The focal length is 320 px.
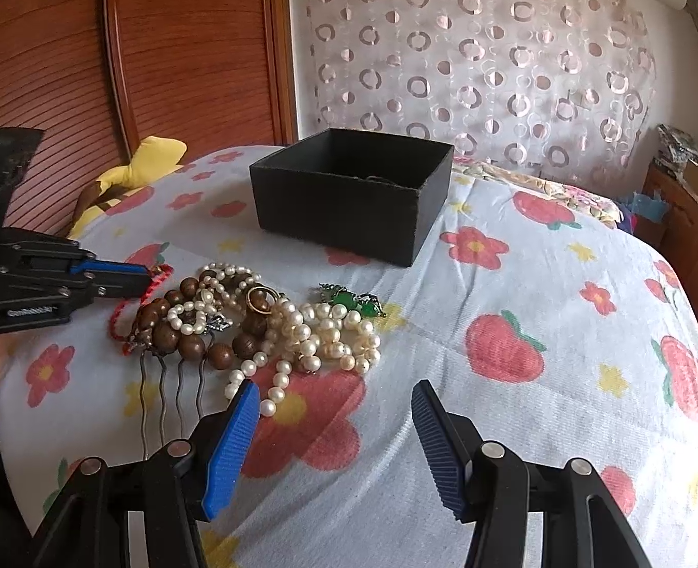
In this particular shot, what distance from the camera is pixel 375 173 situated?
29.7 centimetres

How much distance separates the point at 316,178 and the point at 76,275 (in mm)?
163

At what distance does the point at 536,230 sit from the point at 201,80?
1.08 m

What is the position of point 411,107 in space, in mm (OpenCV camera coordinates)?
(413, -1155, 1825)

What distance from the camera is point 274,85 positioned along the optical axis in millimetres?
1144

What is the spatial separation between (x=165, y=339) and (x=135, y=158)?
0.66 metres

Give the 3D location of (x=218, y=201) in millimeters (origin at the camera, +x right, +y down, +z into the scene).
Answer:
(-136, -89, 308)

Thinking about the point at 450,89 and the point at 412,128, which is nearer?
the point at 450,89

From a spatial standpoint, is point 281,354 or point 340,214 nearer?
point 281,354

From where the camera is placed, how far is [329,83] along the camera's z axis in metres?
1.92

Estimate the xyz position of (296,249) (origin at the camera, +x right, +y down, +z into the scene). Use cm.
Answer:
(-3.8, -2.5, 23.0)

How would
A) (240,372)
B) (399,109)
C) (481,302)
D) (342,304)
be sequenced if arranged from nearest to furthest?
(240,372), (342,304), (481,302), (399,109)

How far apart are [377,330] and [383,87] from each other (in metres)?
2.12

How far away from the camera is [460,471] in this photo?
67 millimetres

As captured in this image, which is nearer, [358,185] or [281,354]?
[281,354]

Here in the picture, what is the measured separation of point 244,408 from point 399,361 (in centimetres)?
8.6

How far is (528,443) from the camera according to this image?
0.11 metres

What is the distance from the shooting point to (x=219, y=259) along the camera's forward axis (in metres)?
0.23

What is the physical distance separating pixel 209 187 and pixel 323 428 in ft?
1.06

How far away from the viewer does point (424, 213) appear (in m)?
0.20

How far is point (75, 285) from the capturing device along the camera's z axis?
133 mm

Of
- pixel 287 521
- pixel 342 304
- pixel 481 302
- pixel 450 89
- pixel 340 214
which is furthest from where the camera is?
pixel 450 89

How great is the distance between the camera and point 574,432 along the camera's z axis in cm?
11.4
